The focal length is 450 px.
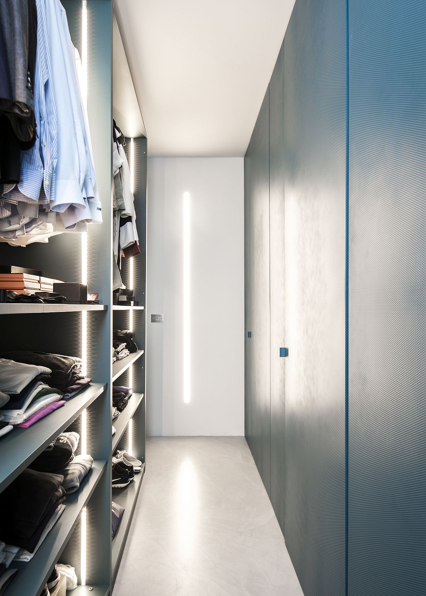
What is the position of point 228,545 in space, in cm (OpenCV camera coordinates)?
(8, 123, 223)

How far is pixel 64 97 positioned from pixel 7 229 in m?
0.40

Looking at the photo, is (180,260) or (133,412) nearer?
(133,412)

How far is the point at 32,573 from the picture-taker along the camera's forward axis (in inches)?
43.3

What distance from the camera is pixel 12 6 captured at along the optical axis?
0.86 meters

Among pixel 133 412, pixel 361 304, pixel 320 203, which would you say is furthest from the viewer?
pixel 133 412

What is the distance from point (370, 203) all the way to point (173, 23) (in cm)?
165

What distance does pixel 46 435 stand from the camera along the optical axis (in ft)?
3.60

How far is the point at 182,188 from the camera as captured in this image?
417cm

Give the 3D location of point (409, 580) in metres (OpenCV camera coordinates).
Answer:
(0.39, 0.56, 0.91)

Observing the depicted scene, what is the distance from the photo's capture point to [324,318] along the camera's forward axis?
1.52 m

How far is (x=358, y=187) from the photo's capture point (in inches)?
47.9

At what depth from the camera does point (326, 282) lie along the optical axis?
59.0 inches

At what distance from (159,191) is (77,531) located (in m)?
3.07

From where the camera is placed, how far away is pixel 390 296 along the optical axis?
1.02 m

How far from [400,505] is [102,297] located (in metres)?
1.26

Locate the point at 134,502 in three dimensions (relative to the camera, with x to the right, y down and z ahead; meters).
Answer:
(-0.45, 1.17, 2.58)

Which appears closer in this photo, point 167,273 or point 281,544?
point 281,544

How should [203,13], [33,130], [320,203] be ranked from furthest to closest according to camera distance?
[203,13], [320,203], [33,130]

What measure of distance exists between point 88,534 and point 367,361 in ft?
4.28

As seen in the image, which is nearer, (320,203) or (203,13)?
(320,203)

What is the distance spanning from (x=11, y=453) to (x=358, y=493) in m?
0.88

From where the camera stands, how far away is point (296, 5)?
196 cm
